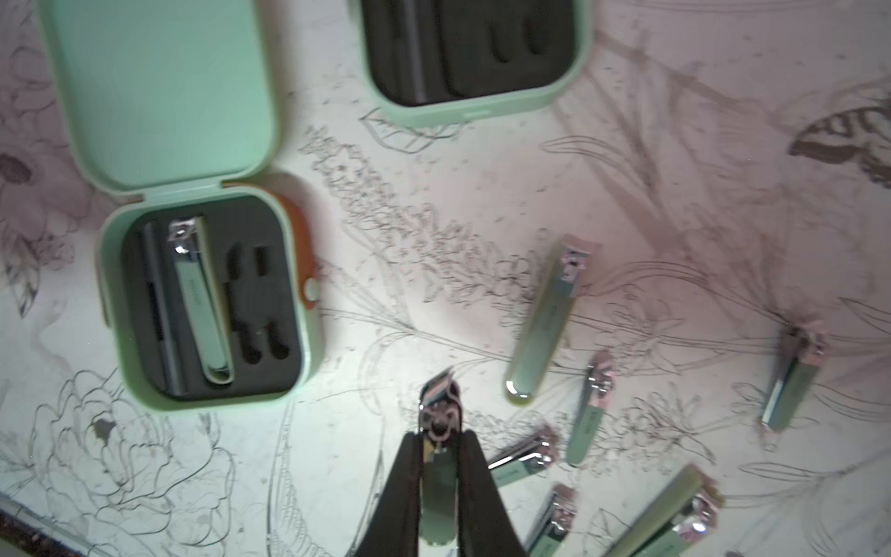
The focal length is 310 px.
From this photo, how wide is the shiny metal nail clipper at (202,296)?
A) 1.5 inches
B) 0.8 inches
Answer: B
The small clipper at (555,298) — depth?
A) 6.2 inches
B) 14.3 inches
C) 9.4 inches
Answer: A
